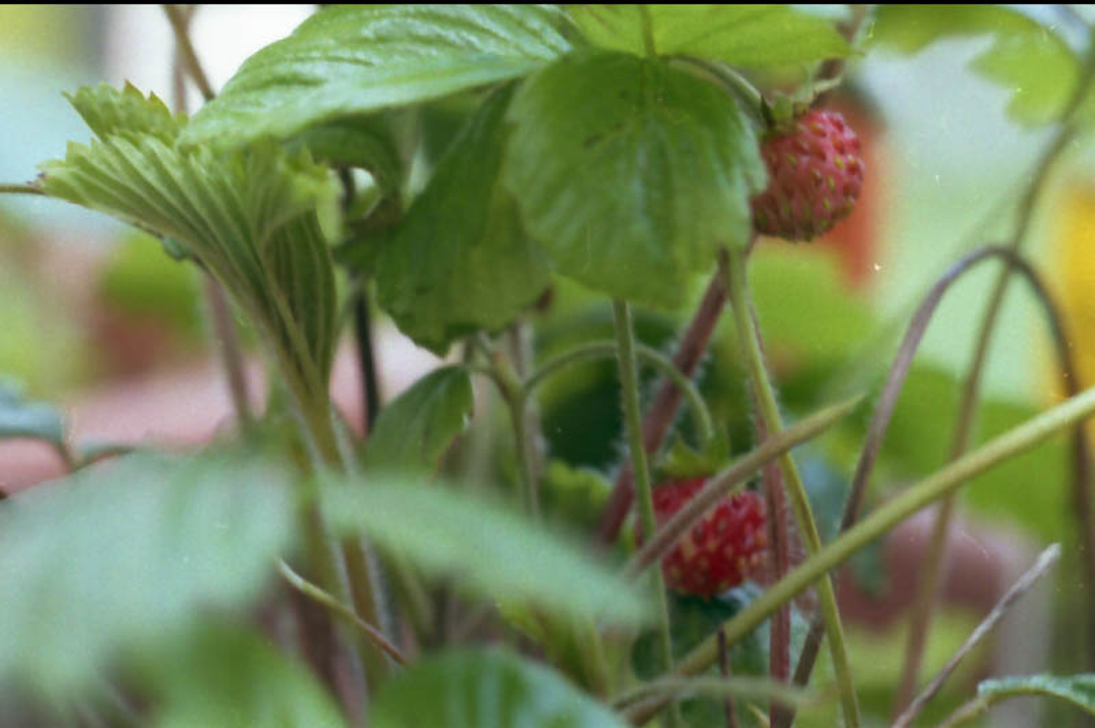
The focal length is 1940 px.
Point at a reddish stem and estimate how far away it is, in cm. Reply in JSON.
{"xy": [665, 403], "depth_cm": 26.6}
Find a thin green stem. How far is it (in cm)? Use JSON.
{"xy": [646, 359], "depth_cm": 25.2}
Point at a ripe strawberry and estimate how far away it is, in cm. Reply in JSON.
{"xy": [809, 177], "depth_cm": 20.3}
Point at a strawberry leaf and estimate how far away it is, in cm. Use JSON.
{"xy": [630, 174], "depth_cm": 19.0}
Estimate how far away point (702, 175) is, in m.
0.189
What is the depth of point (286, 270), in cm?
21.1
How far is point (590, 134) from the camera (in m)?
0.192
